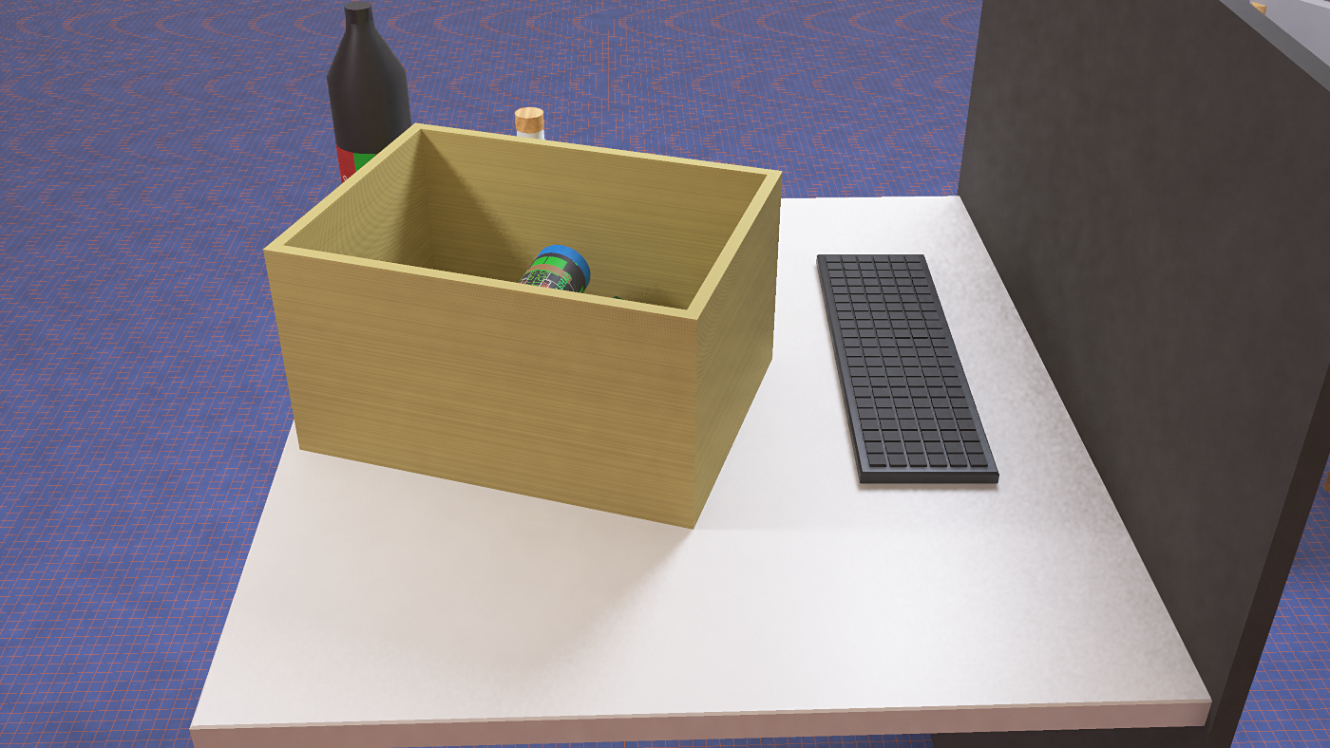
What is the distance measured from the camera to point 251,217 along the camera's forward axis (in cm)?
345.6

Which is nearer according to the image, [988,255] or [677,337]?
[677,337]

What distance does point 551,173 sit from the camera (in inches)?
55.07

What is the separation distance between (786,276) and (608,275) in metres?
0.260

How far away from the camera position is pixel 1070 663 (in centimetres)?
107.4

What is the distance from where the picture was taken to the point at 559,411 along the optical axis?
1.187 metres

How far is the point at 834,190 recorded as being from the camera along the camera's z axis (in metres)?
3.598

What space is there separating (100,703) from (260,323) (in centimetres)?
113.4

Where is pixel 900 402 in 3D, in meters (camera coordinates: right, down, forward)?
(0.236, 0.028, 1.353)

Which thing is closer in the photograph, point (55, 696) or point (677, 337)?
point (677, 337)

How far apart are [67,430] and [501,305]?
6.098ft

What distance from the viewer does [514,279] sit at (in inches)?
58.47

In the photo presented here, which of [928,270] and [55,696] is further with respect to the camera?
[55,696]

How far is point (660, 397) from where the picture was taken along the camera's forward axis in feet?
3.756

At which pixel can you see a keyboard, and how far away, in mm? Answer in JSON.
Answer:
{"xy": [902, 374], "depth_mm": 1395}

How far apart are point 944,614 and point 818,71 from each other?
3.432 meters

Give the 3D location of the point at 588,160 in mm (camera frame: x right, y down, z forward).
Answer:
(-78, -218, 1378)

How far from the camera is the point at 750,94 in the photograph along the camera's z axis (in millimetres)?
4171
